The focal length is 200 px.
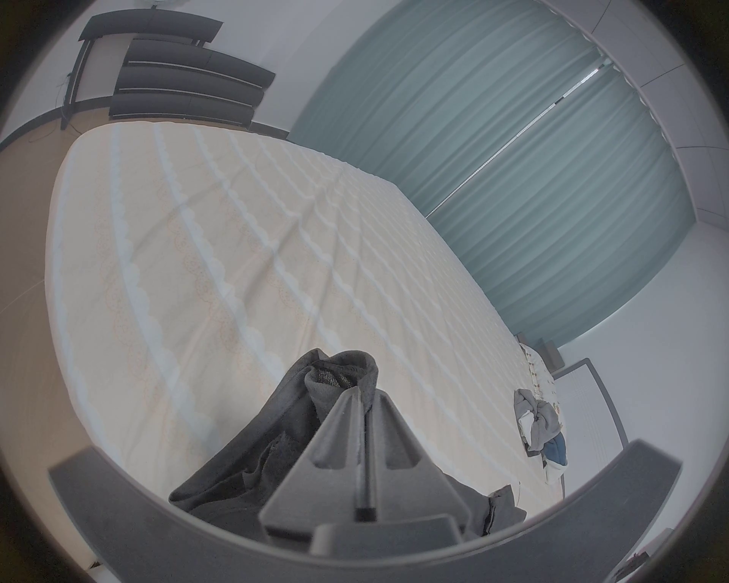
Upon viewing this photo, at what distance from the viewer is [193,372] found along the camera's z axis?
111 millimetres

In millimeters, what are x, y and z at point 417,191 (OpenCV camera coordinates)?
(422, -776, 1406)

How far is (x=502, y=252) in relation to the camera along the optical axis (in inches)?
51.16

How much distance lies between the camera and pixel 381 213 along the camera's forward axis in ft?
2.03

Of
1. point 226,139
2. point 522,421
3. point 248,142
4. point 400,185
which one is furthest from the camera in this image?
point 400,185

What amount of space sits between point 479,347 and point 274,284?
0.59 m

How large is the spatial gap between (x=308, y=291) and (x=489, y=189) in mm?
1549

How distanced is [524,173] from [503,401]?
4.855ft

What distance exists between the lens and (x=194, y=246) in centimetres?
15.9

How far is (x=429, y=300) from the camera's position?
460mm

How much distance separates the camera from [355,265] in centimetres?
33.2

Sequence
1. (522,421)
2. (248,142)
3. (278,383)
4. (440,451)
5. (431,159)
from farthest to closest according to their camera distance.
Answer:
(431,159), (522,421), (248,142), (440,451), (278,383)

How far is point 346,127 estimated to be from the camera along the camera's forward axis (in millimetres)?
1448

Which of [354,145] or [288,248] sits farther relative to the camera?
[354,145]

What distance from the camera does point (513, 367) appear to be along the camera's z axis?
2.453ft

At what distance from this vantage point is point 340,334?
23.1 cm

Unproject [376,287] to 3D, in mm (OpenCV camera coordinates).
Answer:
(22, -7, 338)

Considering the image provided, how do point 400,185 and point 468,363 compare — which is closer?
point 468,363

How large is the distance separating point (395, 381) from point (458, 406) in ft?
0.54

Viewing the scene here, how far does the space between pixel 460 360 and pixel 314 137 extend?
2203 mm

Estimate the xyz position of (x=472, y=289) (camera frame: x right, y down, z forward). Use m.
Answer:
(0.578, -0.012, 0.960)

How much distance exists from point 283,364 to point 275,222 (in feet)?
0.65
